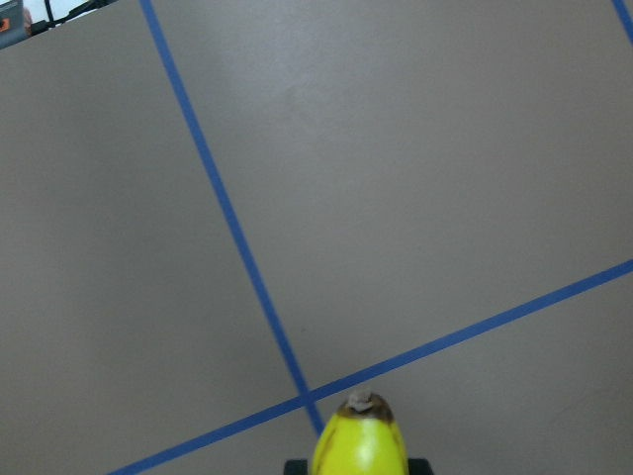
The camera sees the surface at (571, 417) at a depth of 39.7 centimetres.
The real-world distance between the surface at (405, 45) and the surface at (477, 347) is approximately 27.8 centimetres.
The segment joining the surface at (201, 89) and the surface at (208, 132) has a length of 4.0 centimetres.
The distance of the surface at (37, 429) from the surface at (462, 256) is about 41.1 centimetres.
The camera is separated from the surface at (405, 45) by 41.2 centimetres.
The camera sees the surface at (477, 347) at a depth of 40.1 centimetres.
